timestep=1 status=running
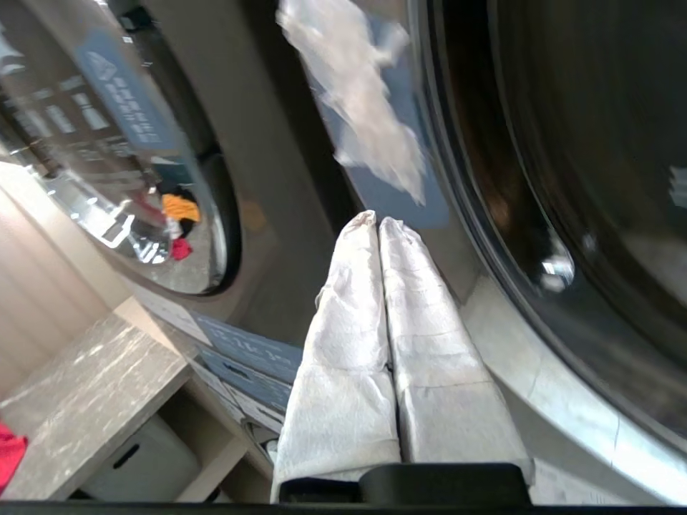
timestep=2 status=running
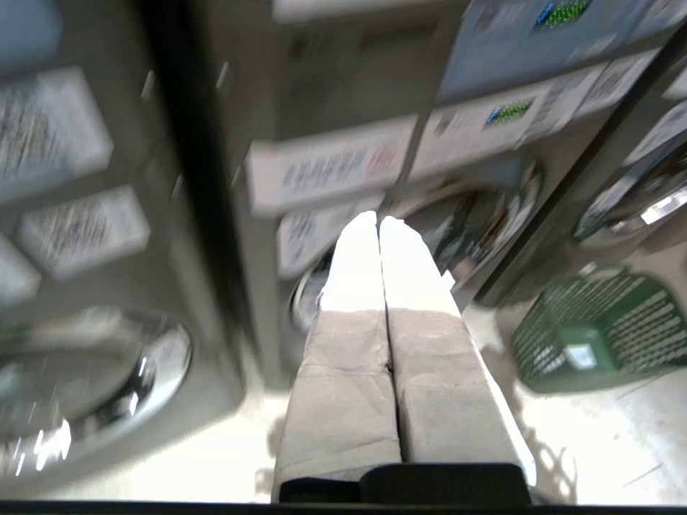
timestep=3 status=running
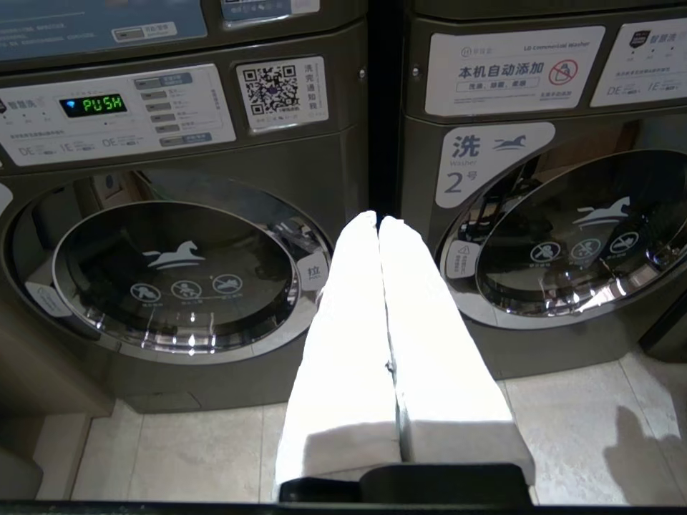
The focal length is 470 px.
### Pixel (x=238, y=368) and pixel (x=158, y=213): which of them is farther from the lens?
pixel (x=238, y=368)

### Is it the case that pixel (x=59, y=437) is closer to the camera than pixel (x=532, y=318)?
no

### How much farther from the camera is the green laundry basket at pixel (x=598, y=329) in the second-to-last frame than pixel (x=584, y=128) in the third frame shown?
0.848 m

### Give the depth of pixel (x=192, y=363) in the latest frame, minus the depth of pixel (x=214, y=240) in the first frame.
0.549 m

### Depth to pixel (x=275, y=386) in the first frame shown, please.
0.656 m

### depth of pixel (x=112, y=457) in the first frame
1.144 m

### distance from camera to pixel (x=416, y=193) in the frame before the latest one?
0.682 m

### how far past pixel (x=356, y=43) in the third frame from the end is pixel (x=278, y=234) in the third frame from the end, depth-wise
0.244 m

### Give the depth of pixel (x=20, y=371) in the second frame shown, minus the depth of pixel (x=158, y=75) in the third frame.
0.091 m

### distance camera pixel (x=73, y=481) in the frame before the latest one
1.001 m

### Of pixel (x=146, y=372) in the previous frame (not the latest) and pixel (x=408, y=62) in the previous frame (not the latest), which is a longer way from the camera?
pixel (x=146, y=372) in the previous frame (not the latest)

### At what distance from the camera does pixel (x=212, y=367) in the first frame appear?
0.792 m

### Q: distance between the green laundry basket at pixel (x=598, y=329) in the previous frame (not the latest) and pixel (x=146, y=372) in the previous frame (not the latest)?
1.341 m

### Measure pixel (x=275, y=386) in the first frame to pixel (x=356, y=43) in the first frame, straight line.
0.561 m

